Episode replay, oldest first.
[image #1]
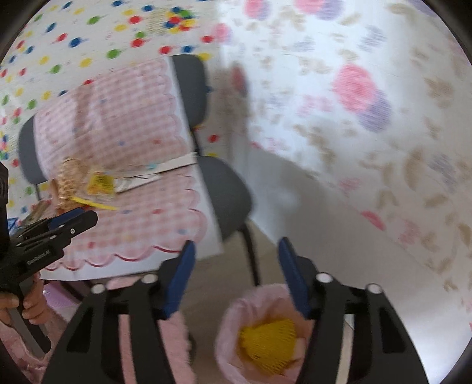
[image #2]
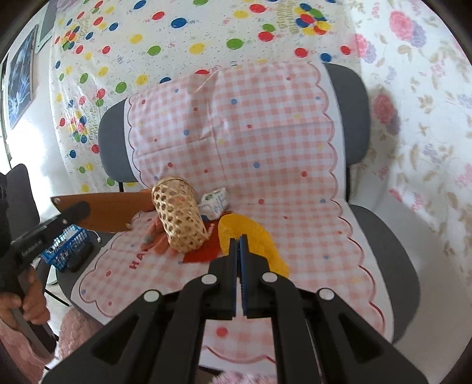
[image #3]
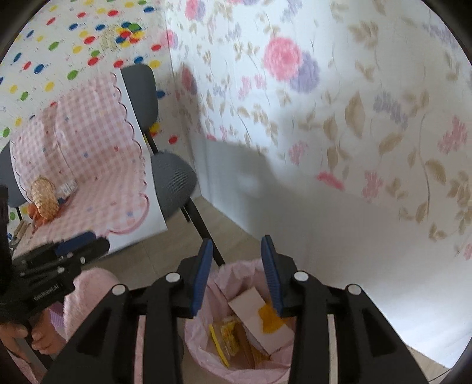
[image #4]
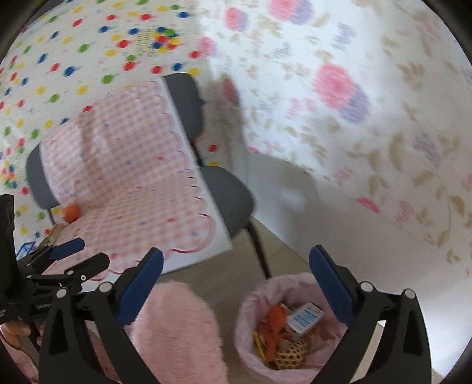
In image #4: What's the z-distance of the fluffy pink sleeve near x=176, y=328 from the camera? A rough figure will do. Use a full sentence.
Along the camera's viewing axis, the fluffy pink sleeve near x=176, y=328 is 201 mm out.
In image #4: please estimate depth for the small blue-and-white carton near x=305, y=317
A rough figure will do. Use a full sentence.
The estimated depth of the small blue-and-white carton near x=305, y=317 from the camera is 382 mm.
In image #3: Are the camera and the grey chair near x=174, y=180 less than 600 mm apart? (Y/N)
Y
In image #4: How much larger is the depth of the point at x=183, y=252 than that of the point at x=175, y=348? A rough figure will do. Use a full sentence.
How much farther the point at x=183, y=252 is than the point at x=175, y=348 from the camera: 123 mm.
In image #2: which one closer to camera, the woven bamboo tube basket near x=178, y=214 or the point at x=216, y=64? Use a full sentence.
Between the woven bamboo tube basket near x=178, y=214 and the point at x=216, y=64, the one more in the foreground is the woven bamboo tube basket near x=178, y=214.
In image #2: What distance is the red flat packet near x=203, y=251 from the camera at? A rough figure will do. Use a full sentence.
The range from the camera to the red flat packet near x=203, y=251 is 308 mm.
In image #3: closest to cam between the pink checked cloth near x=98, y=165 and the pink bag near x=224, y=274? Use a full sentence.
Comparing the pink checked cloth near x=98, y=165 and the pink bag near x=224, y=274, the smaller distance from the camera belongs to the pink bag.
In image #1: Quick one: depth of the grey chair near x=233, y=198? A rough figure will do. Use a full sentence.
The photo places the grey chair near x=233, y=198 at a depth of 334 mm.
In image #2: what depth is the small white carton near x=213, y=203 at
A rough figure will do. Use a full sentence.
In camera coordinates, the small white carton near x=213, y=203 has a depth of 386 mm.
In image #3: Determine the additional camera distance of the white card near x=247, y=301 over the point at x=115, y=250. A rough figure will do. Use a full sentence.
With the point at x=115, y=250 set to zero depth, the white card near x=247, y=301 sits at 159 mm.
